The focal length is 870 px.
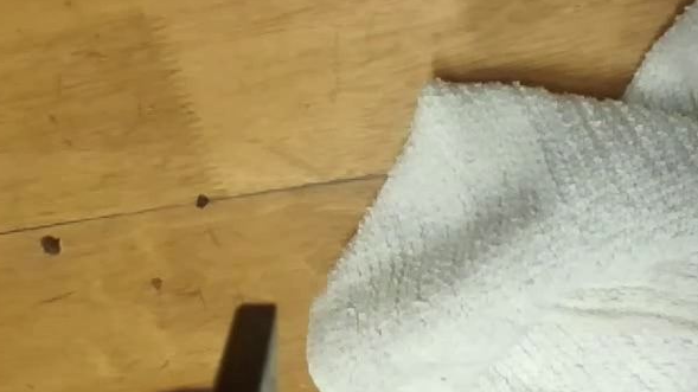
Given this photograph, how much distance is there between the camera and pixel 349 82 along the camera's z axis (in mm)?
296

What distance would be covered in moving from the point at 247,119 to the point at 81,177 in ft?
0.259

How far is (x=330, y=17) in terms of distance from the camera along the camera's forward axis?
287 mm

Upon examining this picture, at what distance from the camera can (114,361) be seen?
38.4 centimetres

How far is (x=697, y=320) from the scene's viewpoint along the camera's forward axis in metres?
0.286

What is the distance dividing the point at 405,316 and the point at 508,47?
0.095 meters

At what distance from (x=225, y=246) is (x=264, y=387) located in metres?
0.213

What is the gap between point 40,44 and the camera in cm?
32.1

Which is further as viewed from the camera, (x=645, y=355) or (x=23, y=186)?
(x=23, y=186)

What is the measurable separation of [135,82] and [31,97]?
4.6 cm

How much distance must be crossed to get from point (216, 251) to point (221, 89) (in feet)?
0.225

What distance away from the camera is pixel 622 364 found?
30.2 cm

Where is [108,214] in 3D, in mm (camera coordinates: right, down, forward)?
(-96, 8, 348)

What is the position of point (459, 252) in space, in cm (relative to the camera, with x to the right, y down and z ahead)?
(3.6, 1.9, 28.6)

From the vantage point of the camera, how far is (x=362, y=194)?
1.028ft

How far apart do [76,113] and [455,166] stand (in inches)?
5.79

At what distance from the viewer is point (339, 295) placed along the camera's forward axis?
12.11 inches

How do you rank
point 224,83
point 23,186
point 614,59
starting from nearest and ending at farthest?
point 614,59
point 224,83
point 23,186

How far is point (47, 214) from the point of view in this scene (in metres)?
0.357

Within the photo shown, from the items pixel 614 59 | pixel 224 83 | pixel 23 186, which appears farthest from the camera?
pixel 23 186

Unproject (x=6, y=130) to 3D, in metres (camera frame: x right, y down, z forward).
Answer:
(-0.135, -0.026, 0.344)

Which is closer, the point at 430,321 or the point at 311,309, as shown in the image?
the point at 430,321

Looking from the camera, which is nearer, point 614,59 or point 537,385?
point 614,59
